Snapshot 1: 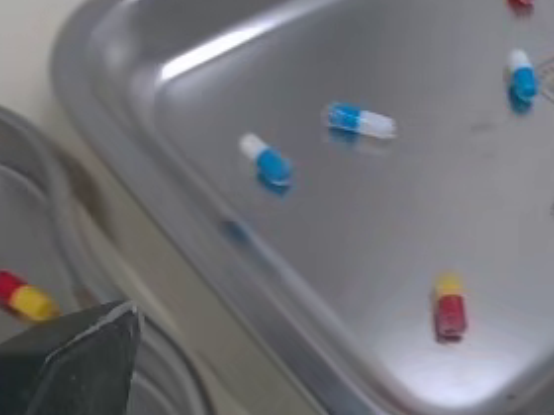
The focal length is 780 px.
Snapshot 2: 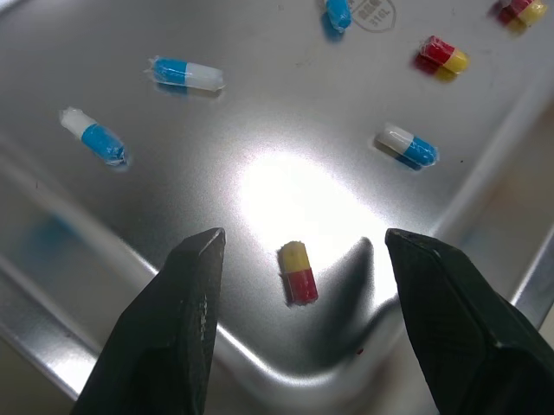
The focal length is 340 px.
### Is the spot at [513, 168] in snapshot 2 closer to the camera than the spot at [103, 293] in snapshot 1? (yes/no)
yes

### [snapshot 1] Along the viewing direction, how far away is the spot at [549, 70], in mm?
278 mm

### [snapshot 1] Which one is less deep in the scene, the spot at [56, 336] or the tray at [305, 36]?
the spot at [56, 336]

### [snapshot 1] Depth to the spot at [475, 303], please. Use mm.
219 mm

